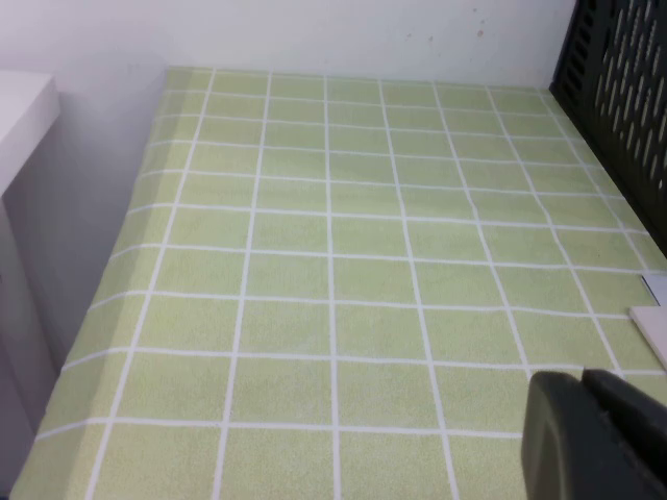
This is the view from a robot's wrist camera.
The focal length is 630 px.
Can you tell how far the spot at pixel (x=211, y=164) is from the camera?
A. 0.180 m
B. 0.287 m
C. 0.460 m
C. 0.460 m
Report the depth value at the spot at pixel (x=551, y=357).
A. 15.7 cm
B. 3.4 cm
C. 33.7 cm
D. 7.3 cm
C. 33.7 cm
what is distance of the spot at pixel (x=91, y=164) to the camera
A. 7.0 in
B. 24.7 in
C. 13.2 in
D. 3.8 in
B. 24.7 in
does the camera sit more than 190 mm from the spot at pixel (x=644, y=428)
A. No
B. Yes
A. No
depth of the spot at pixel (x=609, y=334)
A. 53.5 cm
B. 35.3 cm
B. 35.3 cm
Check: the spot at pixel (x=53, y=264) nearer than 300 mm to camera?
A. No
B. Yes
A. No
